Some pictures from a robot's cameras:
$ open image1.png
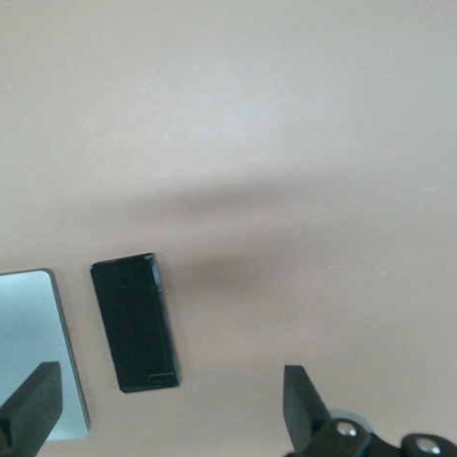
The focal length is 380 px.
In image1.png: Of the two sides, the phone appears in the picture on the left.
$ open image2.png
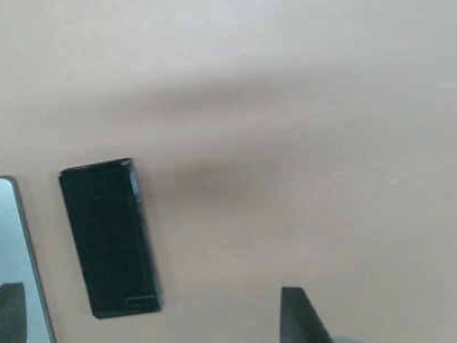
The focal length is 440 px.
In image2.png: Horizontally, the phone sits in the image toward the left.
